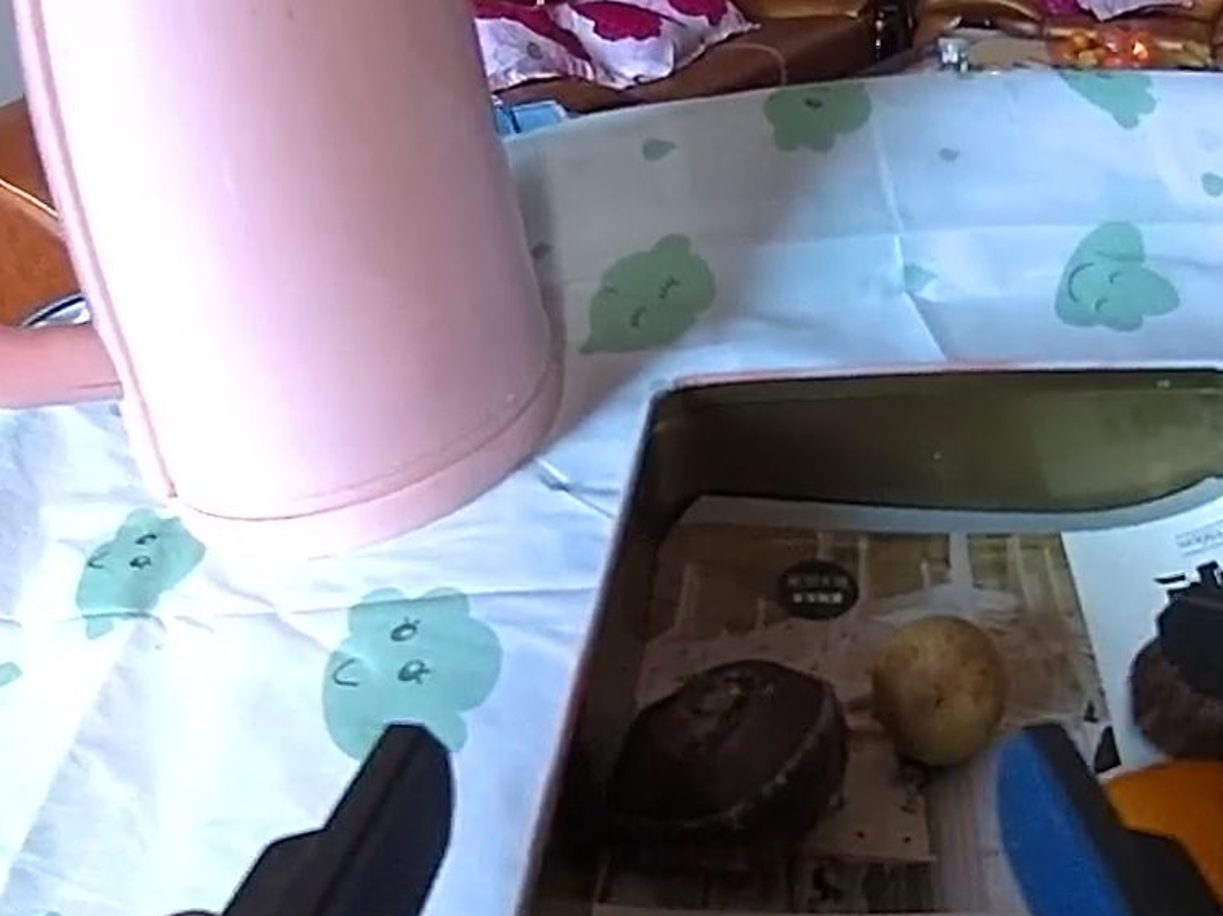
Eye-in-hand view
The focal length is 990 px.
If the camera image were flipped horizontally, on which side of the small yellowish fruit seen at (938,693) would the pink kettle appear, right or left? Right
If this photo were rotated 180 degrees, which would then sit nearer the top edge, the pink kettle or the small yellowish fruit seen at (938,693)? The small yellowish fruit
Which way should the small yellowish fruit seen at (938,693) be pushed to move it toward the nearest side edge of the photo, left or right? Right
For someone facing the lens head-on, which arm, right or left, could reach the pink kettle without crossing their body? Right
